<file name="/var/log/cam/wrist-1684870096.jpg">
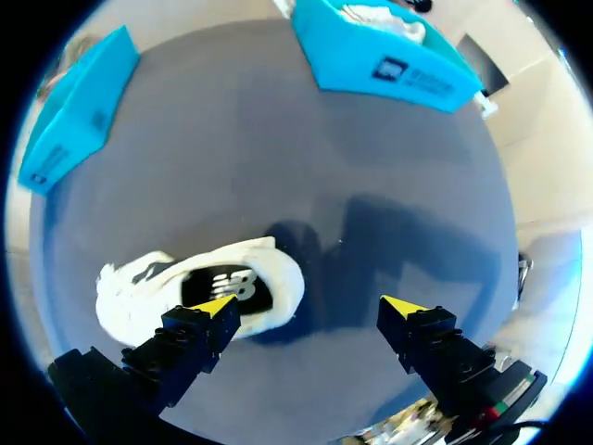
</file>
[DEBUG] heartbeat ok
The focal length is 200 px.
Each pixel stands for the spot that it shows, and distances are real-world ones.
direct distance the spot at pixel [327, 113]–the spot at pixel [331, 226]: 0.174 metres
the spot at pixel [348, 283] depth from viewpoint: 0.243 metres
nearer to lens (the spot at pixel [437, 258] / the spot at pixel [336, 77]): the spot at pixel [336, 77]
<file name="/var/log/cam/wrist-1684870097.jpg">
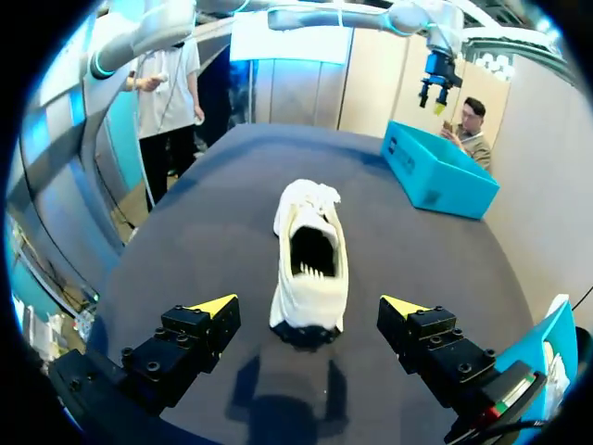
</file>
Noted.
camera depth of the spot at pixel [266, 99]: 1.701 metres
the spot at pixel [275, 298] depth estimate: 0.241 metres
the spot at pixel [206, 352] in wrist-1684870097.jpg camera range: 0.066 metres
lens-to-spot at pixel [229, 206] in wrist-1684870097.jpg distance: 0.382 metres
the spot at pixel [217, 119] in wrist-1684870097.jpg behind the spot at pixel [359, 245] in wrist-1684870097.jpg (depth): 1.438 metres
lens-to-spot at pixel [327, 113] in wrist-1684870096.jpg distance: 0.261 metres
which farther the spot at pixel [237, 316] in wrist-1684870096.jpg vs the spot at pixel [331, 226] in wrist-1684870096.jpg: the spot at pixel [331, 226] in wrist-1684870096.jpg
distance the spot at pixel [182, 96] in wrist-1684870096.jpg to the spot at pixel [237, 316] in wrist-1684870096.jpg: 0.338 metres
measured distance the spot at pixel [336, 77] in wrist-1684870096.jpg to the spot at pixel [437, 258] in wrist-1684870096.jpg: 0.340 metres
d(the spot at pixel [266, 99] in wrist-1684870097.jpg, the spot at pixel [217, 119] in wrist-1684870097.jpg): 0.606 metres
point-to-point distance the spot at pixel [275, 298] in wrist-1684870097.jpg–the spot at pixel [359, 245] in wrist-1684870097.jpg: 0.177 metres
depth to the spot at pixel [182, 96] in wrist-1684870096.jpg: 0.215 metres
